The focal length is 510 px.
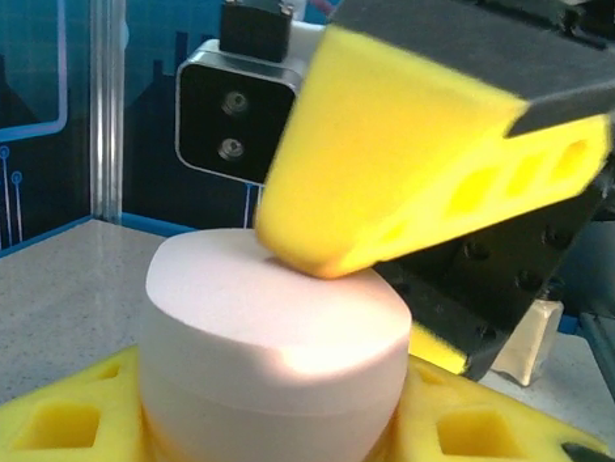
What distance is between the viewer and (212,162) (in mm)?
180

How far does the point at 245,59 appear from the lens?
163 mm

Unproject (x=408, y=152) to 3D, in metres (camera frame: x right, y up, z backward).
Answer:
(0.014, 0.011, -0.070)

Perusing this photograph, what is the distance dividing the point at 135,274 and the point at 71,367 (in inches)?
7.72

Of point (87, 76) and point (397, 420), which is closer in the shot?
point (397, 420)

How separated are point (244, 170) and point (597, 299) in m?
0.647

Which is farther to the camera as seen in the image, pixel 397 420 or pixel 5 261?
pixel 5 261

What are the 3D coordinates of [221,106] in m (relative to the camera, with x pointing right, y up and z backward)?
(-0.029, 0.042, -0.166)

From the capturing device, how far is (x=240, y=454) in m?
0.062

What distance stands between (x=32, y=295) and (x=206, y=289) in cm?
57.3

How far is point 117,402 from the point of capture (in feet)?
0.222

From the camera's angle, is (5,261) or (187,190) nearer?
(5,261)

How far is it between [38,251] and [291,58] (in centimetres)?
61.3

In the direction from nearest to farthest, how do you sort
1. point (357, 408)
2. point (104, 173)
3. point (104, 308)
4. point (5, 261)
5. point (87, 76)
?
point (357, 408) → point (104, 308) → point (5, 261) → point (87, 76) → point (104, 173)

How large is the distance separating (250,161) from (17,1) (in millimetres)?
616

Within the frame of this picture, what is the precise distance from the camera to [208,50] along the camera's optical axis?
16.5 centimetres

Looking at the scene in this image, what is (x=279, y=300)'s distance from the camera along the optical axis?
68 mm

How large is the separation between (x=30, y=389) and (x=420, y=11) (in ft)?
1.469

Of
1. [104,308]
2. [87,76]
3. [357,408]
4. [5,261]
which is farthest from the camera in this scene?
[87,76]

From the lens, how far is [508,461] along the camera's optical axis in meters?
0.060

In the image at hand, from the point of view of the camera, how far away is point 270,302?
66mm

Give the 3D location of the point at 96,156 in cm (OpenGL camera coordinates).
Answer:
(-34.6, 12.1, -80.0)

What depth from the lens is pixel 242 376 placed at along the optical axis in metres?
0.059
